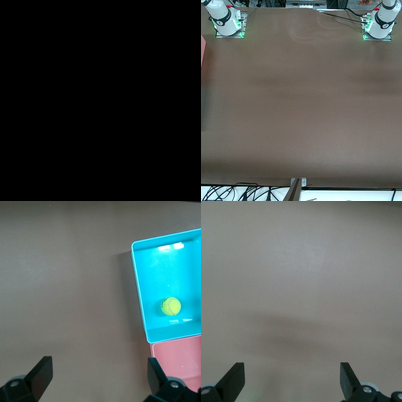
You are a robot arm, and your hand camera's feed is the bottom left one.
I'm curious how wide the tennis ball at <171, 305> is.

About 6.3 cm, judging by the image.

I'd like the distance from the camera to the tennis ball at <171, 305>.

It's roughly 54.2 cm from the lens.

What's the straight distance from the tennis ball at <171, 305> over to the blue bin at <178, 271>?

I'd say 13.5 cm.

